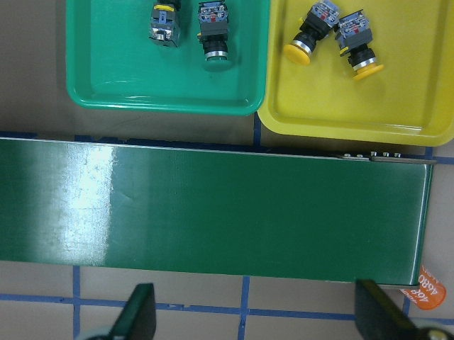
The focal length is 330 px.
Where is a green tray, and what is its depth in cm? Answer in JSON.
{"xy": [107, 86], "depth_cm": 43.2}
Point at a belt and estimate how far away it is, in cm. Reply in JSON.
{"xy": [212, 213], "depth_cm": 38.9}
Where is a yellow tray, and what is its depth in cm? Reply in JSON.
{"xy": [397, 106], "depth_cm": 43.9}
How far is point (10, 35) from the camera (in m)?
0.428
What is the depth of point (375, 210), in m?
0.388
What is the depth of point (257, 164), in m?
0.381
